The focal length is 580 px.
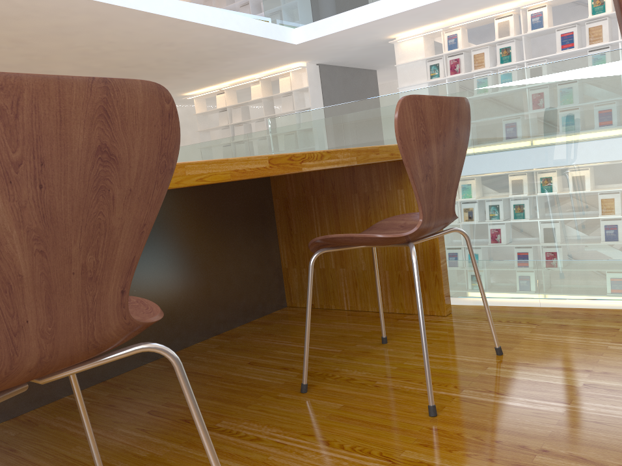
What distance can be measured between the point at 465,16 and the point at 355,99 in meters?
3.19

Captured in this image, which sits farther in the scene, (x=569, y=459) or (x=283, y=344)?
(x=283, y=344)

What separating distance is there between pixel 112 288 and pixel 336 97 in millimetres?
9779

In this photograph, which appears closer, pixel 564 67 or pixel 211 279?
pixel 564 67

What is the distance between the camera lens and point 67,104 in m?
0.61

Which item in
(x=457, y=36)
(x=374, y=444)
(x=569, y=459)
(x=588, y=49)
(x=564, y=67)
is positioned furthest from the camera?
(x=457, y=36)

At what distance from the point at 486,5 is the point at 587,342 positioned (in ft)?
21.8

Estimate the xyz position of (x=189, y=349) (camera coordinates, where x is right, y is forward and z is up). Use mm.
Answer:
(-419, 1989, -404)

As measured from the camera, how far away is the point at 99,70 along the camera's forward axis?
8632mm

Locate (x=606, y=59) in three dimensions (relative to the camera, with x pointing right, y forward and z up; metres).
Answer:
(0.89, 1.74, 0.52)

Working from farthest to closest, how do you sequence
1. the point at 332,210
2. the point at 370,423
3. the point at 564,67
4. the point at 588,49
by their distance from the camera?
the point at 588,49, the point at 332,210, the point at 564,67, the point at 370,423

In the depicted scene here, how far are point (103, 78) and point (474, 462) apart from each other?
35.0 inches

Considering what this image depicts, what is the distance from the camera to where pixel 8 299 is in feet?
1.92

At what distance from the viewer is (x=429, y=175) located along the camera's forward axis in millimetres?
1320

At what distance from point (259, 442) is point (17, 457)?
0.56m

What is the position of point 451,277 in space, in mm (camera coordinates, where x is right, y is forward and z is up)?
(513, 2108, -161)

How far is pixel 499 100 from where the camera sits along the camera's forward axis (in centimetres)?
192

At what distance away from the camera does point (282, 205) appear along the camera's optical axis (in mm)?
2375

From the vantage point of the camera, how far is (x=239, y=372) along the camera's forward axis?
1698 mm

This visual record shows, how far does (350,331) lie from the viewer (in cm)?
197

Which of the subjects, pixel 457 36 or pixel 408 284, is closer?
pixel 408 284

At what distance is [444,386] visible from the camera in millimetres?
1407

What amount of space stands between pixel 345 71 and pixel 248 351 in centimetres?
917
